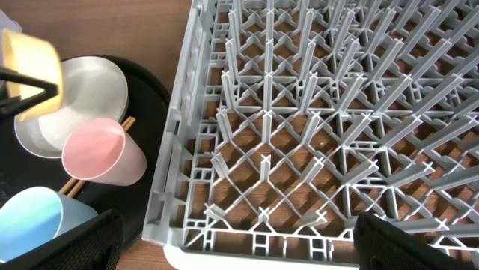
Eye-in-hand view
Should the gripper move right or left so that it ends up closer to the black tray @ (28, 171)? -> Left
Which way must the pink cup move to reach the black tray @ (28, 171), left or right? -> Left
